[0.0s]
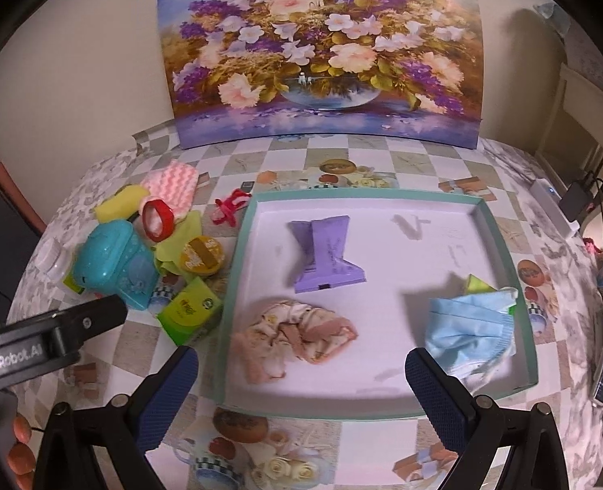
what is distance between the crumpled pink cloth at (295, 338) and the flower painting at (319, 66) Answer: 41.0 cm.
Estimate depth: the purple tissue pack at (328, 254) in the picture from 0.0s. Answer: 21.2 cm.
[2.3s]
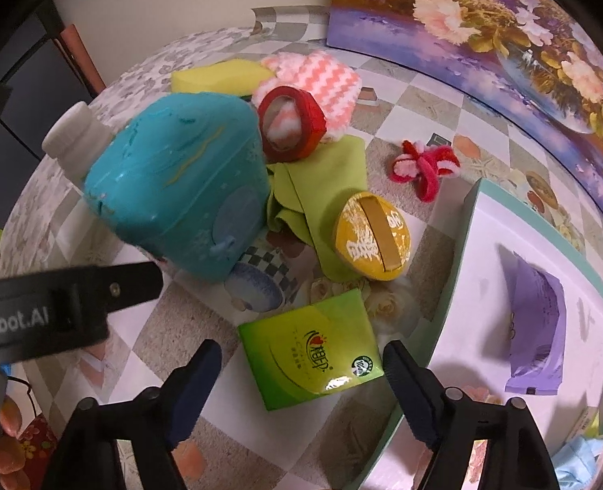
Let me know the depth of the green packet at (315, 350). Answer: 10.7 cm.
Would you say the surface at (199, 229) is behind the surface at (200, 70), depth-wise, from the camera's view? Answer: No.
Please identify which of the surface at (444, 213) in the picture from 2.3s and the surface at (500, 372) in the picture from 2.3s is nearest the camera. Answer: The surface at (500, 372) in the picture from 2.3s.
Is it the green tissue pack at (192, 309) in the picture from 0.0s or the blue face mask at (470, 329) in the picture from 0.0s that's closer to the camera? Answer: The blue face mask.
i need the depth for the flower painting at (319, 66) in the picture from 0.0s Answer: 34.1 cm.
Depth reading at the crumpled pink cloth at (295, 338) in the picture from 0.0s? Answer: 18.6 cm.
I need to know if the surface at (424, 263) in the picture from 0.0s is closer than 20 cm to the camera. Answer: No.
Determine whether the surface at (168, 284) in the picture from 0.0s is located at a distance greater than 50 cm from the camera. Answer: No.
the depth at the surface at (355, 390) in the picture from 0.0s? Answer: 17.7 cm.
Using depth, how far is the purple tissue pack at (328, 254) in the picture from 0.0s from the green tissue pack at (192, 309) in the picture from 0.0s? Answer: 13.8 cm.
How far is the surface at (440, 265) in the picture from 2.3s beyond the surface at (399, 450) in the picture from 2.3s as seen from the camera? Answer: 4.6 cm.
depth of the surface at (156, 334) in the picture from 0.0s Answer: 22.9 cm.
